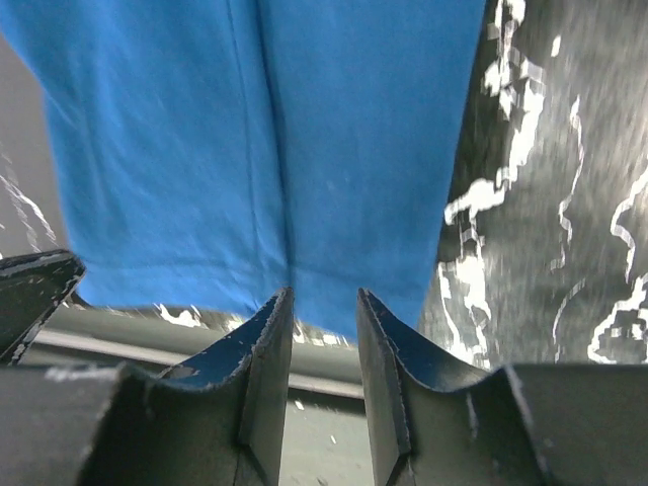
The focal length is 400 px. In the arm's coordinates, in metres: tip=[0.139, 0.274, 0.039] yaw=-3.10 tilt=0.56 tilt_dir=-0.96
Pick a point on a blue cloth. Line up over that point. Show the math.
Blue cloth: at (248, 147)
Spot straight below the gripper: (340, 273)
Error right in the picture ≈ -0.035 m
Error up in the picture ≈ 0.052 m
Picture right, in the arm's axes = (cos(yaw), sin(yaw)) = (cos(-3.10), sin(-3.10)) = (-0.999, -0.042)
Picture up, in the arm's axes = (-sin(yaw), cos(yaw)) = (0.042, -0.999)
Move = error right × picture right + error up × picture up = -0.035 × (-0.999, -0.042) + 0.052 × (0.042, -0.999) = (0.037, -0.050) m
Goal = tip + move = (0.139, 0.274) + (0.037, -0.050) = (0.176, 0.224) m
Distance to move = √(0.037² + (-0.050)²) = 0.062 m
Lined up to begin with (within 0.02 m)? 0.062 ≥ 0.02, so no
